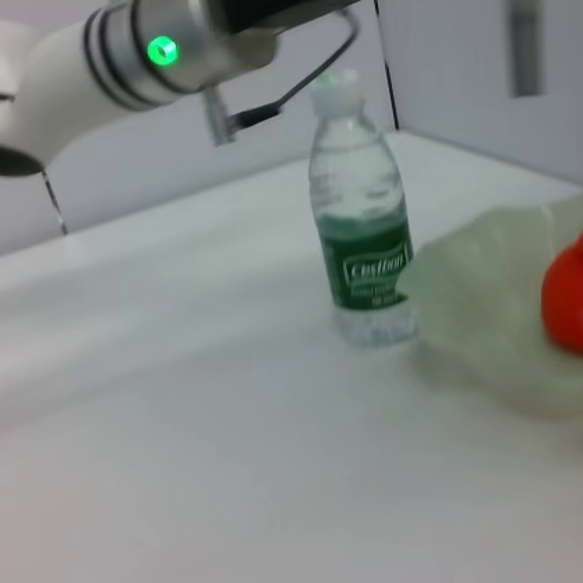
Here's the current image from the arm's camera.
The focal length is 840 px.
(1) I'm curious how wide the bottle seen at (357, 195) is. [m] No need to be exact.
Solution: ~0.06 metres.
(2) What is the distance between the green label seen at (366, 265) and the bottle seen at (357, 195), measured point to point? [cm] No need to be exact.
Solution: ~5 centimetres.
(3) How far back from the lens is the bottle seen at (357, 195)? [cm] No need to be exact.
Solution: ~52 centimetres.
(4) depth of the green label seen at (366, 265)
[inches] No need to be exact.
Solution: ~21 inches.
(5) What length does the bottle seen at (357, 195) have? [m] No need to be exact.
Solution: ~0.18 metres.
